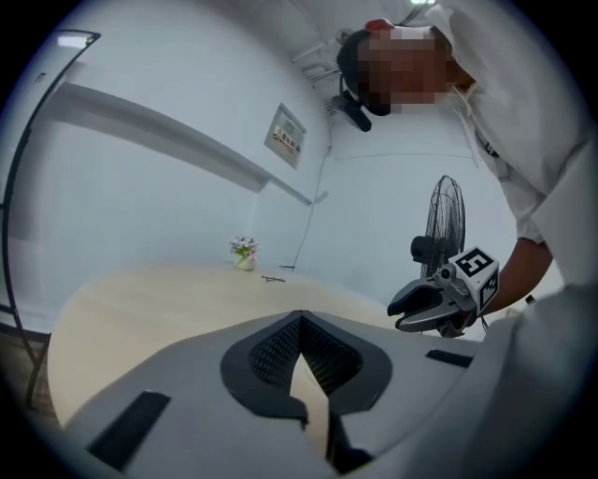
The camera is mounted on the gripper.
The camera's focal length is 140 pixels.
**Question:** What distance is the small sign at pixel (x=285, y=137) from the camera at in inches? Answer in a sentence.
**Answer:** The estimated depth of the small sign at pixel (x=285, y=137) from the camera is 50.1 inches.

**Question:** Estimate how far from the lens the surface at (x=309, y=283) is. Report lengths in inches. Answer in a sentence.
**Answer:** The photo places the surface at (x=309, y=283) at a depth of 30.2 inches.

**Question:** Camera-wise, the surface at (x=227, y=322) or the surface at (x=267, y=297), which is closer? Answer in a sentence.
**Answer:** Of the surface at (x=227, y=322) and the surface at (x=267, y=297), the camera is closer to the surface at (x=227, y=322).

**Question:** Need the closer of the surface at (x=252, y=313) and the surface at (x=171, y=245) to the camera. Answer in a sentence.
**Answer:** For the surface at (x=252, y=313) versus the surface at (x=171, y=245), closer to the camera is the surface at (x=252, y=313).

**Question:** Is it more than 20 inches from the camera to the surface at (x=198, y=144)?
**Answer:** yes

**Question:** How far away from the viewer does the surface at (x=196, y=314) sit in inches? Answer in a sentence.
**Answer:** Seen from the camera, the surface at (x=196, y=314) lies at a depth of 9.4 inches.

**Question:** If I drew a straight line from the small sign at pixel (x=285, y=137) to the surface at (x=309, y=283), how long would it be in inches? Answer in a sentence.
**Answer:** The estimated distance from the surface at (x=309, y=283) to the small sign at pixel (x=285, y=137) is 55.4 inches.

